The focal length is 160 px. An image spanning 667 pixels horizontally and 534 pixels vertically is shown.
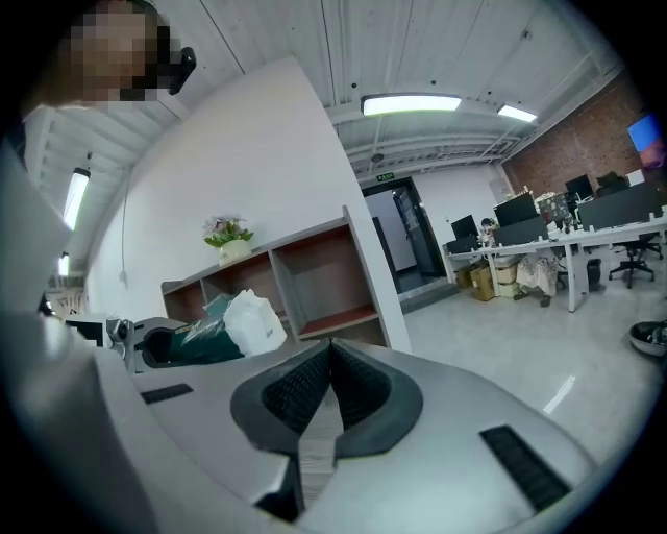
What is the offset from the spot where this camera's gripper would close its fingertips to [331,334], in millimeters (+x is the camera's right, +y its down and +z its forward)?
(-1, 192, 412)

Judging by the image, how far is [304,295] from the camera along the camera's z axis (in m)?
0.567

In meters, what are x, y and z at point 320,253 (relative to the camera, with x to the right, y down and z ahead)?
(-0.051, -0.036, 0.573)

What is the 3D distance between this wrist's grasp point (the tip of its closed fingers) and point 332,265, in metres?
0.465

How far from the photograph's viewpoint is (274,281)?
0.573m

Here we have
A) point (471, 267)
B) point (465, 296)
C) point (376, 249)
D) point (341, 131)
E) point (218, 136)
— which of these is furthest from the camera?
point (471, 267)

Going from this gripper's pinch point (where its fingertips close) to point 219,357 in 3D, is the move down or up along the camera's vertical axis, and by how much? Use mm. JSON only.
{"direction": "down", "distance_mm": 62}

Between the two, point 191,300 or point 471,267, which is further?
point 471,267

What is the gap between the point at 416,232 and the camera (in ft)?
11.426

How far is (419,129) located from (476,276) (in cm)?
257.1

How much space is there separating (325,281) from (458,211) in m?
3.974

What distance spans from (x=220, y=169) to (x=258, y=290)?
0.651 m

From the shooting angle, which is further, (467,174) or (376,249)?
(467,174)

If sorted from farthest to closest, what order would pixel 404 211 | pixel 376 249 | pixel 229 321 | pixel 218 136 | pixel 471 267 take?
pixel 404 211 > pixel 471 267 > pixel 218 136 > pixel 376 249 > pixel 229 321

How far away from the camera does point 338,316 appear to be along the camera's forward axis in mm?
515

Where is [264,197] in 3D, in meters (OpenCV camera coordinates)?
(-0.294, -0.277, 0.600)

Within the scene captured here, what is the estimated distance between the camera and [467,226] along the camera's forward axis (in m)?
2.282

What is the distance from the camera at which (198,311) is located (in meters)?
0.567

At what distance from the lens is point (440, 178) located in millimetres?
3042

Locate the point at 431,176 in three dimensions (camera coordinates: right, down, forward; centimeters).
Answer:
(229.6, -204.6, 307.4)

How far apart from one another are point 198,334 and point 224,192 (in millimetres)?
725

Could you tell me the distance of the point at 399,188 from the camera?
3399mm

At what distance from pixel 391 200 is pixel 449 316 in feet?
9.595

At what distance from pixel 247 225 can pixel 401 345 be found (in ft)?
2.561

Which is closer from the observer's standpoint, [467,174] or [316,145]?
[316,145]

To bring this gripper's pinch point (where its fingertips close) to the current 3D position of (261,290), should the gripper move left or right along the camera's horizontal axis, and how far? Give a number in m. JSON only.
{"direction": "left", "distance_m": 0.279}

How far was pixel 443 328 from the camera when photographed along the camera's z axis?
1.811 meters
